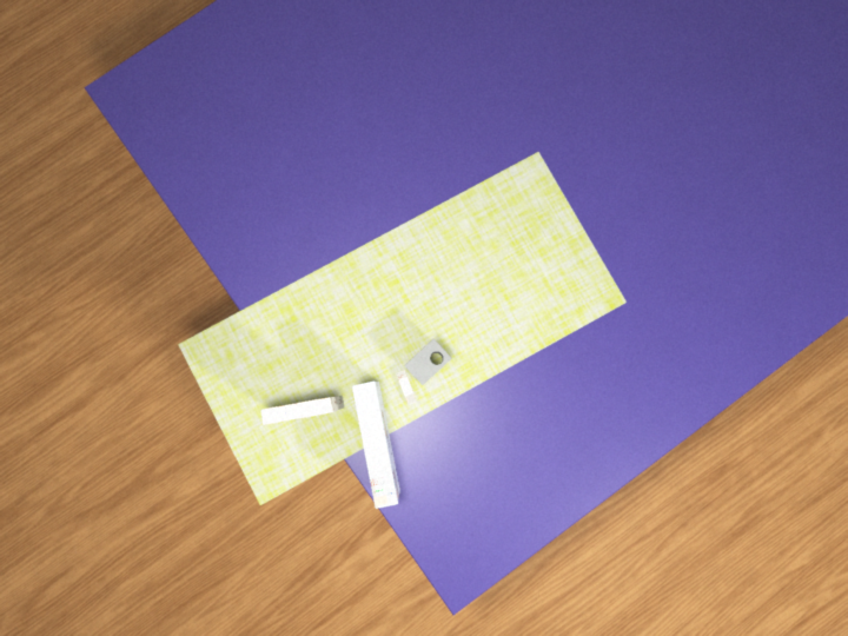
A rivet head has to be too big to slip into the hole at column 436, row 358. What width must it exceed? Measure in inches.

0.8 in

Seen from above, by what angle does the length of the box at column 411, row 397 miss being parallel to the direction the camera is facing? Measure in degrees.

26°

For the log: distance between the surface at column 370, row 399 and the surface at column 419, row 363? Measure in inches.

4.1 in

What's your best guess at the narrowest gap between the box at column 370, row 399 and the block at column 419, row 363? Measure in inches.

1.9 in

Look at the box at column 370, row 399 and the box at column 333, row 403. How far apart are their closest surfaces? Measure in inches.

1.2 in

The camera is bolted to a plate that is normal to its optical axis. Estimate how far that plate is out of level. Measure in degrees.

6°

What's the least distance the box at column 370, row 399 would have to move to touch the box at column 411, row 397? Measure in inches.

1.2 in

